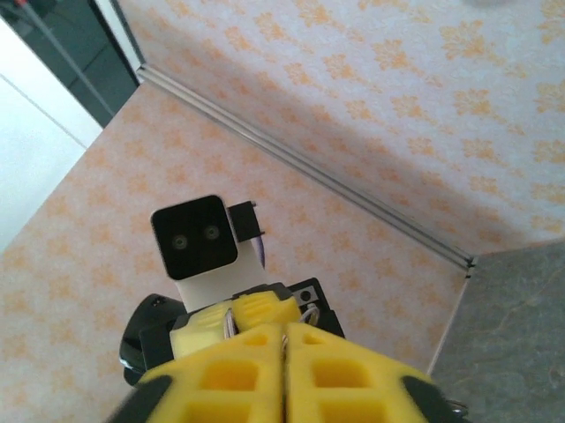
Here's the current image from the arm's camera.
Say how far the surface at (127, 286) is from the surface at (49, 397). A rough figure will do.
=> 26 cm
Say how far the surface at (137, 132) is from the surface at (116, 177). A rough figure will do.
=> 12 cm
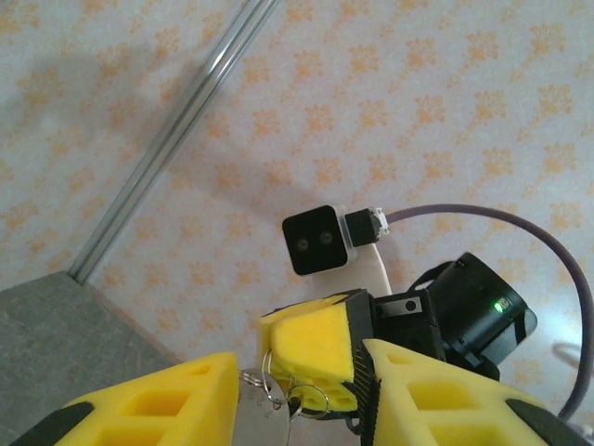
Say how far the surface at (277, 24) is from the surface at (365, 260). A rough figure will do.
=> 55 cm
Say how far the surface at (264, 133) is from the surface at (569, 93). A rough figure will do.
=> 50 cm
